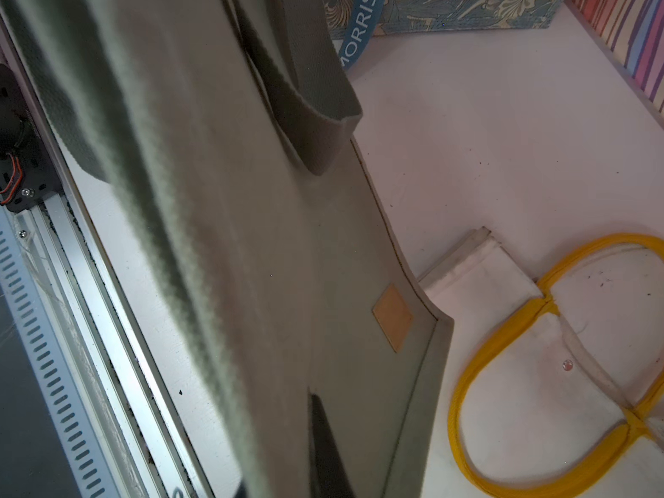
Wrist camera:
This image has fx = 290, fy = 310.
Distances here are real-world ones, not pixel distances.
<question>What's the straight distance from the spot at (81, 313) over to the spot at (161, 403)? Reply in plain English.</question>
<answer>About 0.148 m, straight-line.</answer>
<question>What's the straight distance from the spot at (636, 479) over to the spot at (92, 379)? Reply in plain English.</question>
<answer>About 0.621 m, straight-line.</answer>
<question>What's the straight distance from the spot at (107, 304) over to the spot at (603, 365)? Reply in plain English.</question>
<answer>About 0.602 m, straight-line.</answer>
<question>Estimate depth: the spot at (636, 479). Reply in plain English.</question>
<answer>The spot at (636, 479) sits about 0.346 m away.</answer>
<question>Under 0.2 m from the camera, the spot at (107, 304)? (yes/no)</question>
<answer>no</answer>
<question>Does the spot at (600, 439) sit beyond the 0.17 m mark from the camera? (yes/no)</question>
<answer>yes</answer>
